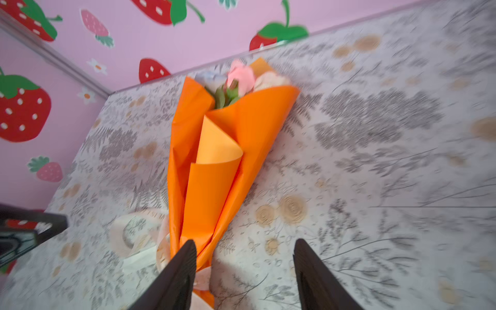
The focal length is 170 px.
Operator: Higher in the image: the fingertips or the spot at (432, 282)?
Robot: the fingertips
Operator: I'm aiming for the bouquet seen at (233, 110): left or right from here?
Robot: left
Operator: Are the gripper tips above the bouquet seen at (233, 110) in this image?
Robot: no
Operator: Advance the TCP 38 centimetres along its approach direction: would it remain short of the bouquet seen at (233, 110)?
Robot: no
